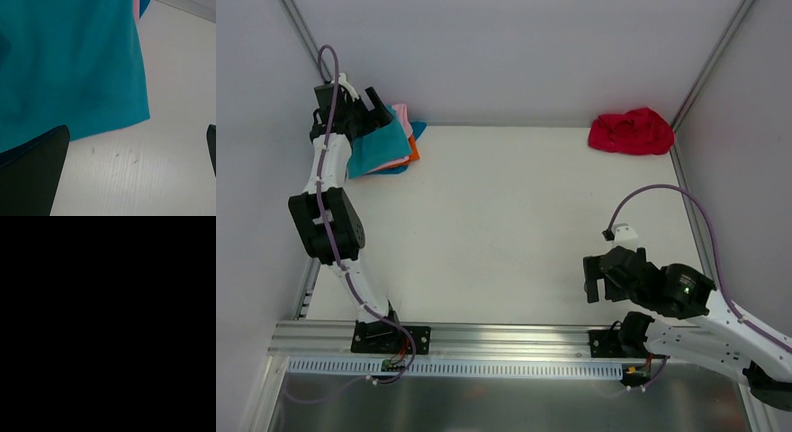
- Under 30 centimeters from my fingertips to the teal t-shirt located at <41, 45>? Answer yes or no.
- yes
